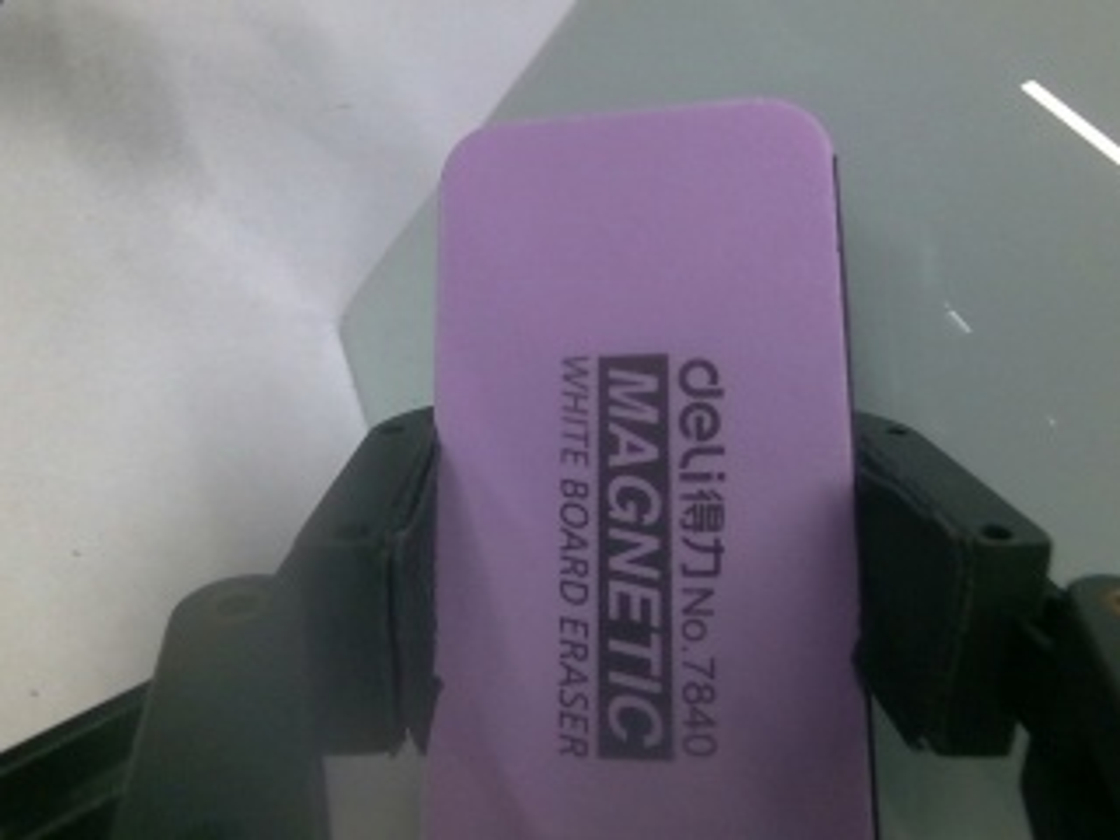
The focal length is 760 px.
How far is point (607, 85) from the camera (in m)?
0.15
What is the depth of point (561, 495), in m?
0.08
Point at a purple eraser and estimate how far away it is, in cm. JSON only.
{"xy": [652, 705], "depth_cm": 7.5}
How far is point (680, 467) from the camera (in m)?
0.08
